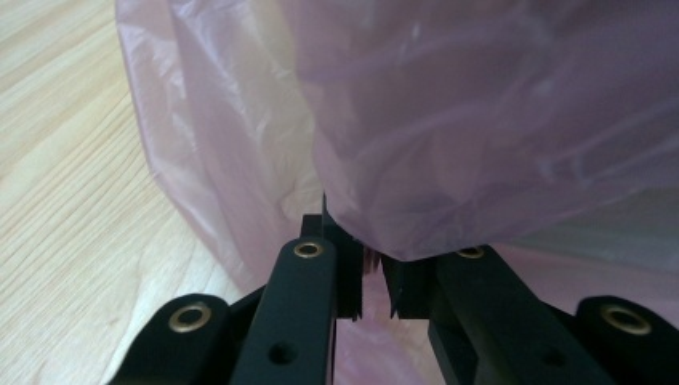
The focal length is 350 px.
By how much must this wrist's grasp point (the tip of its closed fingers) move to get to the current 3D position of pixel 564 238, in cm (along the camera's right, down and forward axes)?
(9.5, 1.4, 4.6)

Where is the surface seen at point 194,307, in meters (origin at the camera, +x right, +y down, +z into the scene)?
(-0.026, 0.021, 0.063)

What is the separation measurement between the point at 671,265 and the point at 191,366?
19.9 cm

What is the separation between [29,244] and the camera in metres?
0.162

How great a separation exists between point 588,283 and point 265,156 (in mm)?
160

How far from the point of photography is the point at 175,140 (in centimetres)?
19.1

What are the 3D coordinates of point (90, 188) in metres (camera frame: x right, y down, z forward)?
(-0.128, -0.002, 0.177)

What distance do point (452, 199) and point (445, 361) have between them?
0.110ft

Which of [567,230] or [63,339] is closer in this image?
[63,339]

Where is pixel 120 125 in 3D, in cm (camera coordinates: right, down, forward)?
(-12.5, -3.8, 19.8)

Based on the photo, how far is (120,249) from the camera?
0.160 metres

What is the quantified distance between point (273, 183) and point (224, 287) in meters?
0.054

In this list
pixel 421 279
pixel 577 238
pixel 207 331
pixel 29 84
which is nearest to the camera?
pixel 207 331

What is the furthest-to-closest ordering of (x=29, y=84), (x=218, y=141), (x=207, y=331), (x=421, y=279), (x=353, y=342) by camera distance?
1. (x=29, y=84)
2. (x=218, y=141)
3. (x=353, y=342)
4. (x=421, y=279)
5. (x=207, y=331)

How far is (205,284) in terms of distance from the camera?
0.152 metres

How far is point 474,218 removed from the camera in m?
0.077

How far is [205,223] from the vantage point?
167 mm

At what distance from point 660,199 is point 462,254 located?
0.507 feet

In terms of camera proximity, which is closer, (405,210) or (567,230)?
(405,210)

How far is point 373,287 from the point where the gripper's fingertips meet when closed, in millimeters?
42

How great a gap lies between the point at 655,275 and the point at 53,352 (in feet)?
0.839

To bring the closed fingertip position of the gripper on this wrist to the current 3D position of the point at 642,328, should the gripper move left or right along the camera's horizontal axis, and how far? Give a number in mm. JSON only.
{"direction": "right", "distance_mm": 41}

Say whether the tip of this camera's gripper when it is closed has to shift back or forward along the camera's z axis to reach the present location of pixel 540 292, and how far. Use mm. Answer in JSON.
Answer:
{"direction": "forward", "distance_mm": 32}

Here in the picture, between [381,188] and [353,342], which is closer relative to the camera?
[381,188]

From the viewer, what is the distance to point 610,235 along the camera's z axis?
0.527 feet

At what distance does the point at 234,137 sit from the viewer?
0.185 metres

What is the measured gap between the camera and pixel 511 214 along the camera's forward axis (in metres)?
0.079
